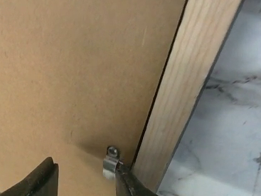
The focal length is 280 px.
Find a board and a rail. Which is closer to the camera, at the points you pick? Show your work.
Board: pixel (23, 53), depth ≈ 14.9 cm
Rail: pixel (195, 67), depth ≈ 10.2 cm
Compare the depths: 10.2 < 14.9
Closer: rail
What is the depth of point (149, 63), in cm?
11.6
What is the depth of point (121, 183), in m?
0.115
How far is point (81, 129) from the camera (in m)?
0.155
